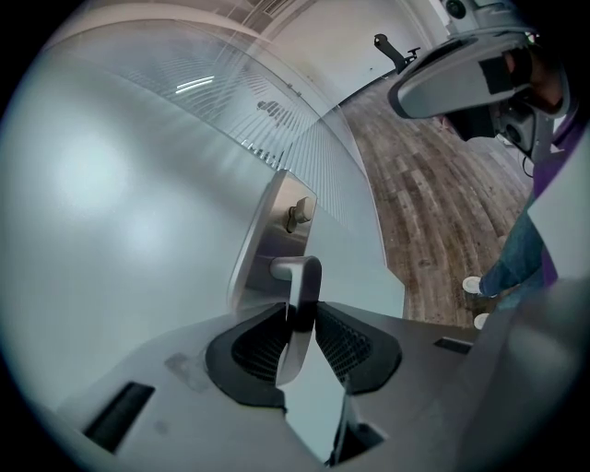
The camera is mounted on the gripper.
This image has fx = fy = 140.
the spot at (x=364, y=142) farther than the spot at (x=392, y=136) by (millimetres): 319
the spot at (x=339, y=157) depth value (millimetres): 882
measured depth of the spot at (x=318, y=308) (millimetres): 94
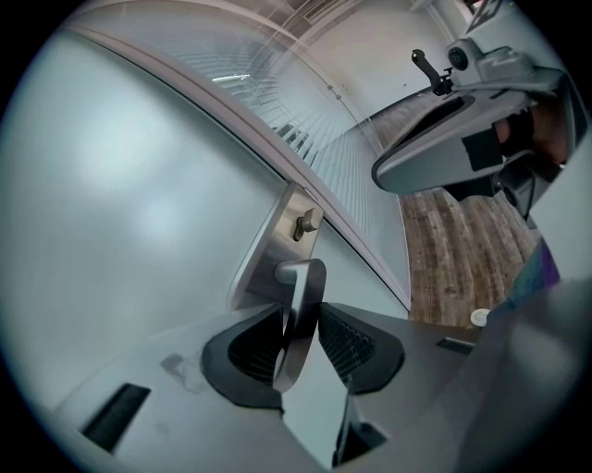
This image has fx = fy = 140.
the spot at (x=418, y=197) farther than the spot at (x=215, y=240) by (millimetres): 845
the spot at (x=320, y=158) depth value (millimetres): 327
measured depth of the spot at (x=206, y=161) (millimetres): 146
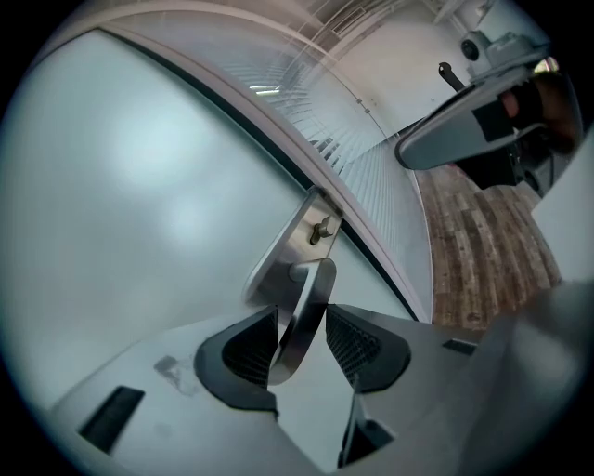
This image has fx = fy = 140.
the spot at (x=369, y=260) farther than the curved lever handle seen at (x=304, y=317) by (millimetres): 196
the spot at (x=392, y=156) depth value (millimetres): 800
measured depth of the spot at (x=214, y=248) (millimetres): 132
